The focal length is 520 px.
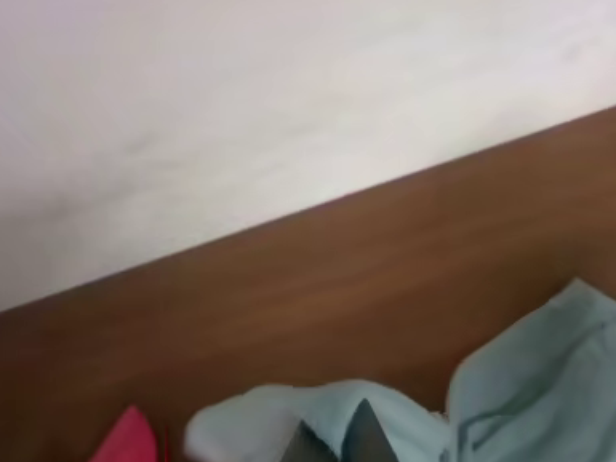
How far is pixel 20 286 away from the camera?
2.144 ft

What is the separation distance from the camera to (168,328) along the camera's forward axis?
0.59 meters

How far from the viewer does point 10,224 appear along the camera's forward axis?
57.4 centimetres

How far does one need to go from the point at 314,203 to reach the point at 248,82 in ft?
0.62

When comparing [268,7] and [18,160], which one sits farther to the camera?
[18,160]

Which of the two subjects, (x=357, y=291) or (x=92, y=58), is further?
(x=357, y=291)

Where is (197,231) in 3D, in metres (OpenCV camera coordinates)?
(-0.131, 0.000, 0.634)

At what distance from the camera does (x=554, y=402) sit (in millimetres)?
432

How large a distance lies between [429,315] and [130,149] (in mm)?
339

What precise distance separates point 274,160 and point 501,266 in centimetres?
26.5

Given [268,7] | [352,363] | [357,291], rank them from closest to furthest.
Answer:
[268,7] → [352,363] → [357,291]

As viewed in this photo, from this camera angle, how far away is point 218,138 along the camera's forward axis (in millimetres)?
534

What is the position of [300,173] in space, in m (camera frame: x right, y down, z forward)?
(-0.008, -0.065, 0.591)

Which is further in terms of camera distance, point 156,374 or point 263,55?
point 156,374

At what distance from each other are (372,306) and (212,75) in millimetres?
273

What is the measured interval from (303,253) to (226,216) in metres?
0.10

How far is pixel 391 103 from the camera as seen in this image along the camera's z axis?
537 mm

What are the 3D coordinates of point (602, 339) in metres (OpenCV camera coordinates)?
(0.267, 0.099, 0.449)

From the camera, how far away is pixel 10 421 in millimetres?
584

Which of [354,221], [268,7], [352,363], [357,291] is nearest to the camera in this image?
[268,7]

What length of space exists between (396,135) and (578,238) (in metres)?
0.22

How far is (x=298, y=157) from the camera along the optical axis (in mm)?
571

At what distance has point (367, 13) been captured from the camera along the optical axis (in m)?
0.46
